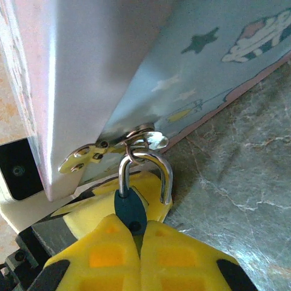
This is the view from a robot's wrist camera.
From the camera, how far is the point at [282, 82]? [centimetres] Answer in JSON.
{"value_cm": 8.0}
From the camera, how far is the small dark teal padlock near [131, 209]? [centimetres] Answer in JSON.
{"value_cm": 9.3}
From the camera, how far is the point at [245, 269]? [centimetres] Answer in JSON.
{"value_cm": 12.3}
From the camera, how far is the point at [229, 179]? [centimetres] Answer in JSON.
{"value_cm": 11.4}
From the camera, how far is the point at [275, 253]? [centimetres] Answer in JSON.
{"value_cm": 10.3}
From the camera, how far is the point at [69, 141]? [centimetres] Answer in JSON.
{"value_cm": 6.5}
